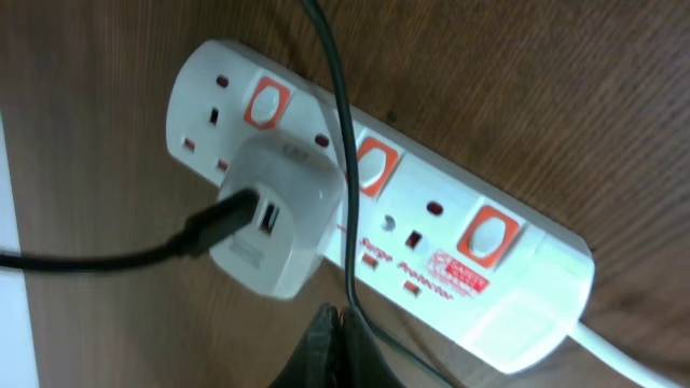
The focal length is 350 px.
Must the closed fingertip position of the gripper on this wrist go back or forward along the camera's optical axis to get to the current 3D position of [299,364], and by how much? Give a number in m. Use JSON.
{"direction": "back", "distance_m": 0.033}

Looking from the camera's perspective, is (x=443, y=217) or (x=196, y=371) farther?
(x=196, y=371)

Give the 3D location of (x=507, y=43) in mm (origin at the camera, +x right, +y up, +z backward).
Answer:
(63, 57, -133)

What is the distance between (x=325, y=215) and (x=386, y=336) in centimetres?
11.1

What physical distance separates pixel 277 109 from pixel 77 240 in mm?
276

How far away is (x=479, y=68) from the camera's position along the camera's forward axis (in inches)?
5.52

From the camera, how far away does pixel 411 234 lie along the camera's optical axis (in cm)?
14.8

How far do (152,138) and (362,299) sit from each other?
17.0 cm

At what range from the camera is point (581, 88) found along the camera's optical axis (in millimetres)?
129

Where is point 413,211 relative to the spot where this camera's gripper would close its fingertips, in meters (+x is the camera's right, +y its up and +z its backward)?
(0.030, 0.027, -0.049)

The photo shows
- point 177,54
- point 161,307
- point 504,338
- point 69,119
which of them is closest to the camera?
point 504,338

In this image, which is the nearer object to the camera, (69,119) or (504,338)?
(504,338)

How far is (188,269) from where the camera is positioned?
0.866 ft

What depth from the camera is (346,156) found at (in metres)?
0.141

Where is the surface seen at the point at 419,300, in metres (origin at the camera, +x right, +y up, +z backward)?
(0.035, -0.049, -0.158)

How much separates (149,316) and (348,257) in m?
0.244

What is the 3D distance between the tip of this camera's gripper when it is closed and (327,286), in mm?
121

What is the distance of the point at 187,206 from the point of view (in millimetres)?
239

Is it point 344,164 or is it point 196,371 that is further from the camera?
point 196,371

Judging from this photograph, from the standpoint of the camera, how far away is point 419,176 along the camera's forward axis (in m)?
0.140

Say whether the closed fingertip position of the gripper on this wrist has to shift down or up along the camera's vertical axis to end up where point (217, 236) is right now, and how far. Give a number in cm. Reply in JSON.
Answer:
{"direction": "up", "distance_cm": 2.0}

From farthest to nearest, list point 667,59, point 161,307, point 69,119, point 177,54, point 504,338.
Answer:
point 161,307
point 69,119
point 177,54
point 504,338
point 667,59

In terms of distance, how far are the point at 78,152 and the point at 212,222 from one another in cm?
22.8

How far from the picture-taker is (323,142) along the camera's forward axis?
0.149 meters

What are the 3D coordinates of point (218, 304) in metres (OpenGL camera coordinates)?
(-0.094, -0.085, -0.264)

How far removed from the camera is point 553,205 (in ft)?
0.479

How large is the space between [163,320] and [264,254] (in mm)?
225
